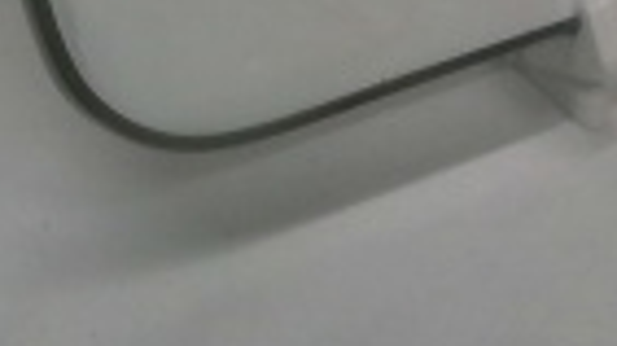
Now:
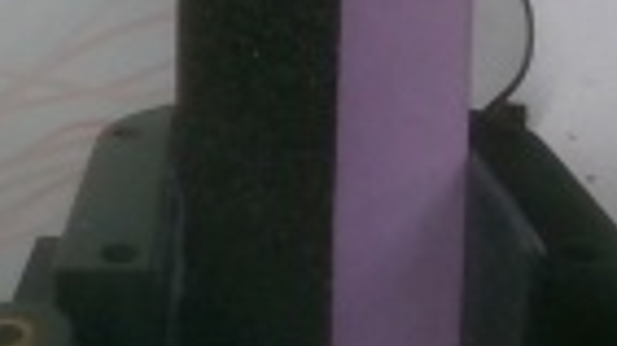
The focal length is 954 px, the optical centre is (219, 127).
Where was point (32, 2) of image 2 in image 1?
out of view
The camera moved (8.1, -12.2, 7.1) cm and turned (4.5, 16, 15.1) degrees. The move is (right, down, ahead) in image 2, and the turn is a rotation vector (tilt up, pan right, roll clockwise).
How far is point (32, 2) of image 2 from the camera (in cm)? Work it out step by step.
In image 1: out of view, so can't triangulate
Depth by eye ≈ 21.2 cm
